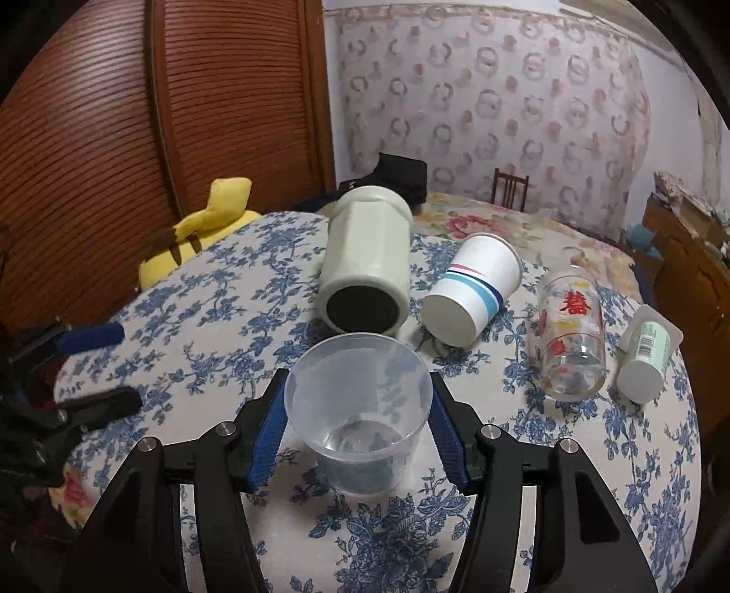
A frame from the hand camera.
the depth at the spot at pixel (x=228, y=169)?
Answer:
89.9 centimeters.
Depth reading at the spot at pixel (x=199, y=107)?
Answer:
67.7 centimeters.
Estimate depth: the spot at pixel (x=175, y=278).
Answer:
33.7 centimeters.
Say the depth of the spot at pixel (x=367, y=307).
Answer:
20.7 centimeters.
